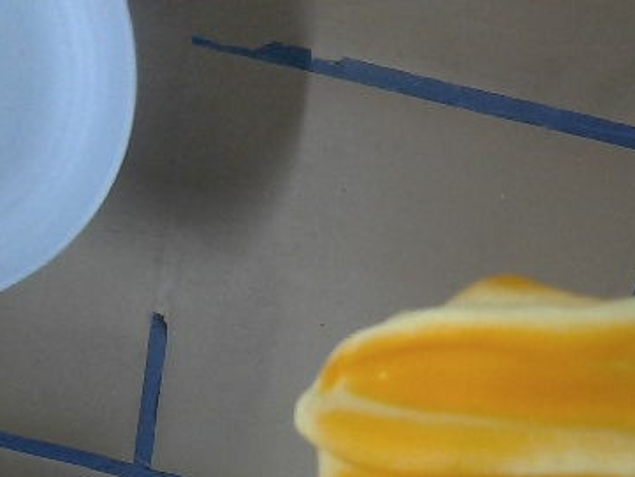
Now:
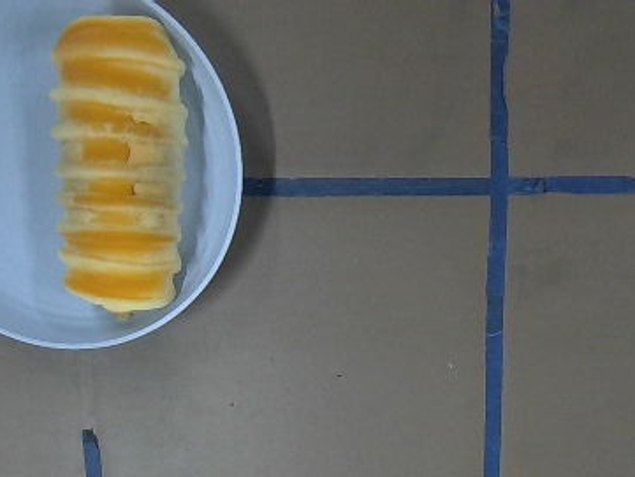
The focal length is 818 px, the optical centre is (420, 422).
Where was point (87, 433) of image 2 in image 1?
[157, 317]
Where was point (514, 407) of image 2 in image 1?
hidden
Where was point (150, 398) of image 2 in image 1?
[234, 296]
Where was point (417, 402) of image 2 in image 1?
hidden
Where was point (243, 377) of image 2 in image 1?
[342, 298]
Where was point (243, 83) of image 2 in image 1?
out of view
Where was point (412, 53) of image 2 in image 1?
out of view
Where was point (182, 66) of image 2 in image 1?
out of view
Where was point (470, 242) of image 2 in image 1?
out of view
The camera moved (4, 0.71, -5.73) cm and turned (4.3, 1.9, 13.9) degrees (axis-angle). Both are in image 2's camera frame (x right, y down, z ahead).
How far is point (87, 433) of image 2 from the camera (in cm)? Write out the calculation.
Same point in image 1: (157, 317)
Lens distortion: small
Corrected for the turn = (157, 317) rotated by (-4.3, -1.9, -13.9) degrees = (118, 447)
Parallax in x = 118 - 87 = 31 px
Pixels from centre = 118 - 420 = -302 px
Depth = (focal length × move right - pixels from centre × move ahead) / parallax = (818 × 4 - (-302) × (-5.73)) / 31 = (3272 - 1730.46) / 31 = 1541.54 / 31 = 49.7 cm
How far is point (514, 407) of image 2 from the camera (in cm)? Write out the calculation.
Same point in image 1: hidden, so can't triangulate
Depth ≈ 49.5 cm
